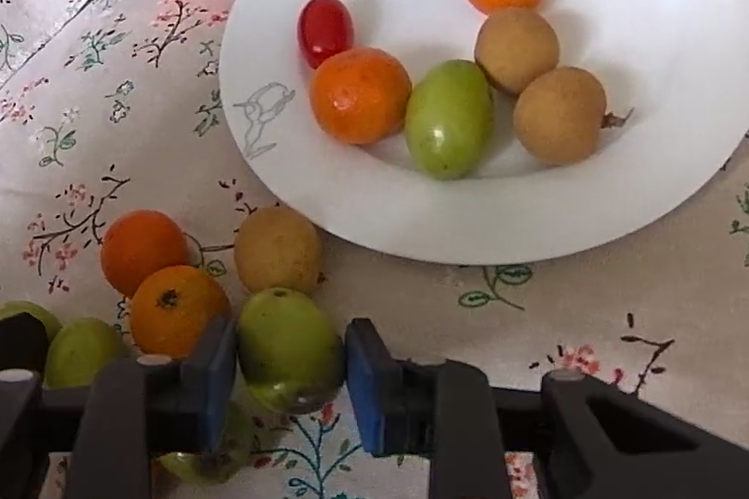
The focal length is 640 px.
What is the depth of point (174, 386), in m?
0.10
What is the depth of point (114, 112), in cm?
28.1
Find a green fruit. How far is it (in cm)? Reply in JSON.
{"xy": [292, 348], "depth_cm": 13.1}
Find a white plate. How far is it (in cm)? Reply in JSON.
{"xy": [682, 87], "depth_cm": 17.0}
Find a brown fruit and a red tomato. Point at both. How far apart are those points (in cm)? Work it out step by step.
Brown fruit: at (279, 249), depth ≈ 18.1 cm
Red tomato: at (323, 28), depth ≈ 22.4 cm
Difference across the image ≈ 7.6 cm
Depth difference = 22.4 − 18.1 = 4.3 cm
Total distance = √(difference across the image² + depth difference²) = √(7.6² + 4.3²) = 8.7 cm
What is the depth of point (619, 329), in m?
0.15
